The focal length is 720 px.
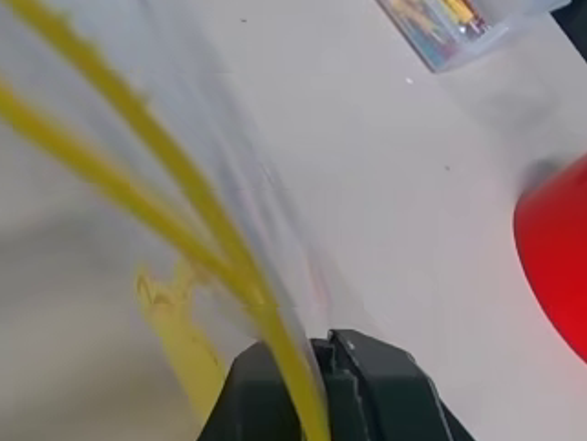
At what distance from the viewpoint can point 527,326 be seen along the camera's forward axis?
0.309 metres

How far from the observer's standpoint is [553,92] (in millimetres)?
452

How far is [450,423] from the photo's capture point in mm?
71

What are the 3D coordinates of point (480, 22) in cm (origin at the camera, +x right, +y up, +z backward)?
(10.0, 10.5, -40.3)

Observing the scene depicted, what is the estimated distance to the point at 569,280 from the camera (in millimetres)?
316

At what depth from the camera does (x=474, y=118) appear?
0.376m

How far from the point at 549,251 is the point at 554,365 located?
5.0 centimetres

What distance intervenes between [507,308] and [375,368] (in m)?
0.246

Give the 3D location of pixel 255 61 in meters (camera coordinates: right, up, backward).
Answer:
(-0.015, 0.060, -0.278)

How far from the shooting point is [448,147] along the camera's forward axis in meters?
0.344

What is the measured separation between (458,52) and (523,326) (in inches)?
5.58

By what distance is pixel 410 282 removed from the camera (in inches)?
10.69

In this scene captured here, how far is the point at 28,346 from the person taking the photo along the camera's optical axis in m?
0.157

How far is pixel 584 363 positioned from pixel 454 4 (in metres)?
0.196

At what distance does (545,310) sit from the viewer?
1.060ft

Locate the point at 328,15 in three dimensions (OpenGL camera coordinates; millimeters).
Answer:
(15, 92, -334)
